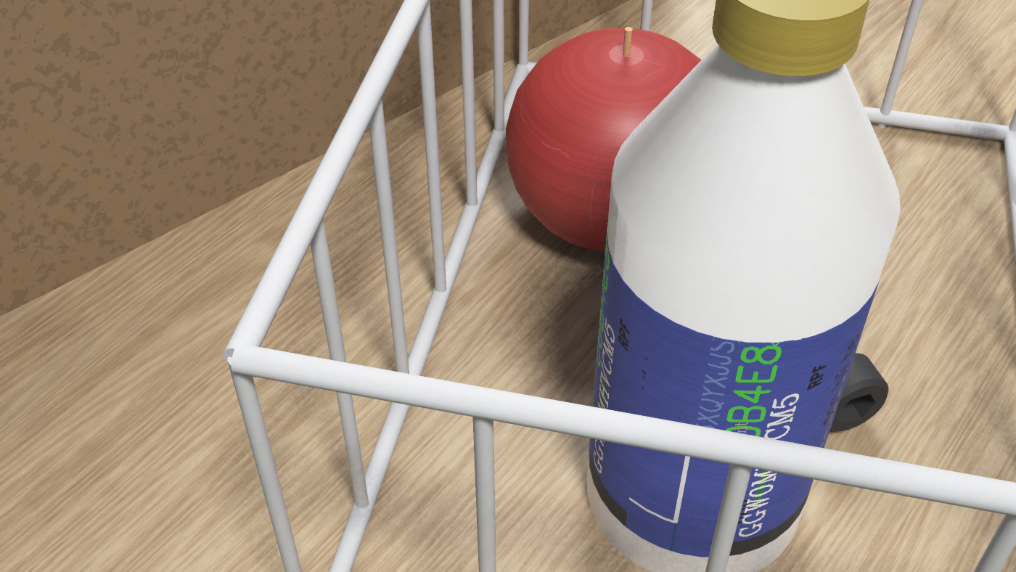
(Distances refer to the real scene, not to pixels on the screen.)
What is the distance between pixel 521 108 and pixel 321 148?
105 mm

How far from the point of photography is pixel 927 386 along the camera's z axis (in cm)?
39.4

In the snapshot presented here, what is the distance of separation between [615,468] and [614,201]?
8.9 cm

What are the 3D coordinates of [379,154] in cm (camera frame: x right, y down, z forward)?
(-3.4, -3.5, 31.1)

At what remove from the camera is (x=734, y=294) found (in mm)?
255

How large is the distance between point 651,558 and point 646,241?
12.0 centimetres

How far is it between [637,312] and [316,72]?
218 mm

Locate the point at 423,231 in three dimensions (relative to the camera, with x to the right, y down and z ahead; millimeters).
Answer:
(-32, -21, 445)

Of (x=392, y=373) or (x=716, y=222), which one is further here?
(x=716, y=222)

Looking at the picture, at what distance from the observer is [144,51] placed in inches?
15.45

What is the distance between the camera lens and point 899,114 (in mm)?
482

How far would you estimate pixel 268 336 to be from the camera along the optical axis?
409mm

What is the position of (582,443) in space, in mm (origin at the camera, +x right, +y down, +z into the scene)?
(24, 51, 378)

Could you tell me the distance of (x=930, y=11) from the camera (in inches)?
21.45

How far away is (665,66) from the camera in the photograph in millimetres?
394

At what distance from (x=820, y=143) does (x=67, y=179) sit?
267 millimetres

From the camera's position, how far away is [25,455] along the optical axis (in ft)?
1.231

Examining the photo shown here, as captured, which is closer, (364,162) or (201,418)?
(201,418)

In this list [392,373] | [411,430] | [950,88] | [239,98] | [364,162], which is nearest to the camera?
[392,373]

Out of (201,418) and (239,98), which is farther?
(239,98)

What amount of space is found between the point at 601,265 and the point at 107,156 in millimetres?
179

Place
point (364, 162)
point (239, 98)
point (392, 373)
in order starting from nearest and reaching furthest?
point (392, 373), point (239, 98), point (364, 162)

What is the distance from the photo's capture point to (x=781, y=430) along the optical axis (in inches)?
11.49
